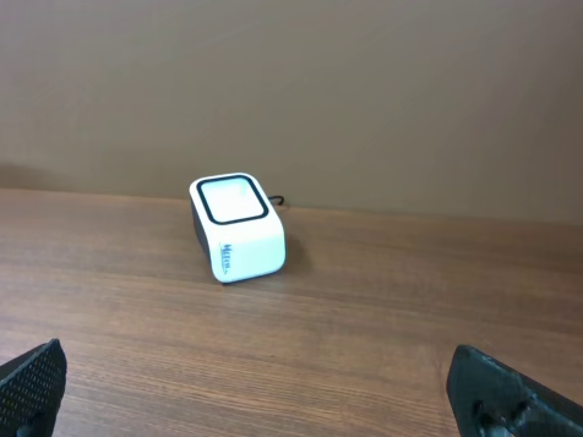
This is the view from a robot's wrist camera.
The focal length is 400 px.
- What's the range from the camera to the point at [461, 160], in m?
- The camera is 0.575 m from the point at [461, 160].
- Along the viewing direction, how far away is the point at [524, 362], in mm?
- That's 355 mm.
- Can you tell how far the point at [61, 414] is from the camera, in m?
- It's about 0.284 m away.
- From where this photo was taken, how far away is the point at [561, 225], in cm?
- About 59.2 cm from the camera.
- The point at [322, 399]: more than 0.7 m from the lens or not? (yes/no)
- No
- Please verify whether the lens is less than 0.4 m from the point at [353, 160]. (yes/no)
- No
